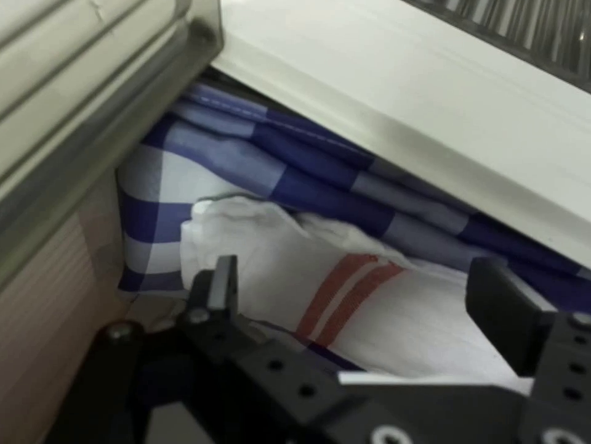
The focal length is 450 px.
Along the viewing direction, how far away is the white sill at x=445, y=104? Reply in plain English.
Along the camera's viewing axis, the white sill at x=445, y=104 is 16.1 cm out.
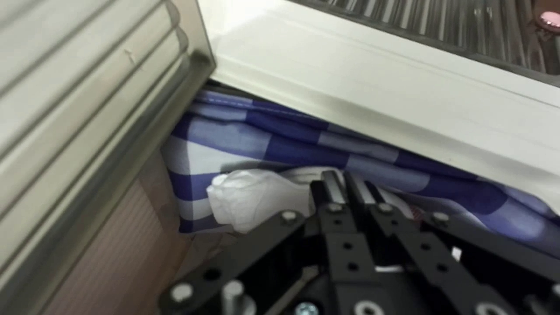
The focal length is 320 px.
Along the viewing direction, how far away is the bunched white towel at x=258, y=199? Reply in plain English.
Along the camera's viewing axis, the bunched white towel at x=258, y=199 is 19.4 cm out.
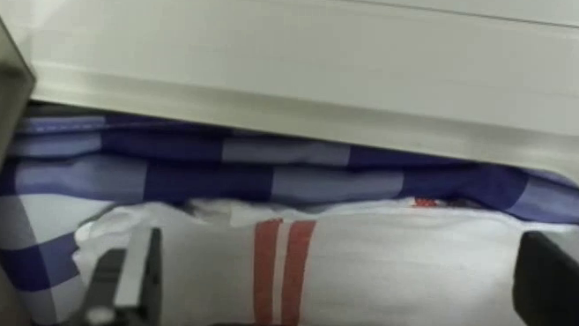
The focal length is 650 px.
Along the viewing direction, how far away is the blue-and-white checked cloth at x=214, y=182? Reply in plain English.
Along the camera's viewing axis, the blue-and-white checked cloth at x=214, y=182 is 22.7 cm out.
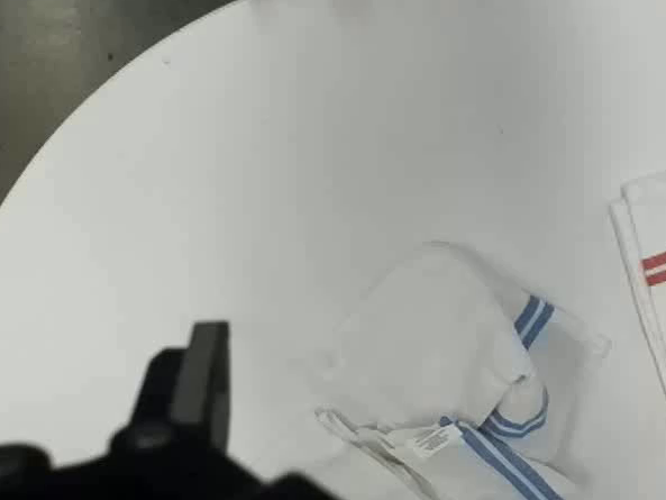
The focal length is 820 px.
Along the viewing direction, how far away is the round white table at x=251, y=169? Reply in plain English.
Along the camera's viewing axis, the round white table at x=251, y=169 is 68.6 cm out.
